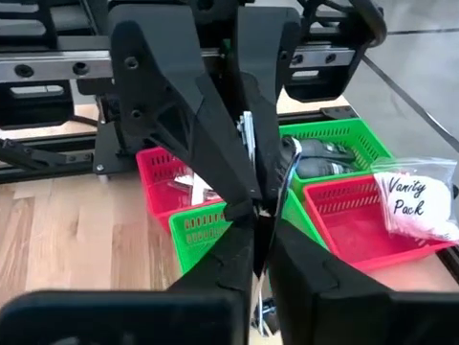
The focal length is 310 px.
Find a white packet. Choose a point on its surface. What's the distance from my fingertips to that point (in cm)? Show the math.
Where the fingertips would meet: at (261, 227), depth: about 10.9 cm
White packet: at (414, 178), depth: about 36.0 cm
Ahead = object depth - fingertip depth = 36.0 - 10.9 = 25.1 cm
Right of the fingertips: about 20.3 cm
Down from the fingertips: about -1.3 cm
Total distance = sqrt(ahead^2 + right^2 + down^2) = sqrt(25.1^2 + 20.3^2 + (-1.3)^2) = 32.3 cm
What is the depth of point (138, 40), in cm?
10.9
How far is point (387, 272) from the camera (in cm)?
37.5
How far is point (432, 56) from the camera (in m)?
2.90
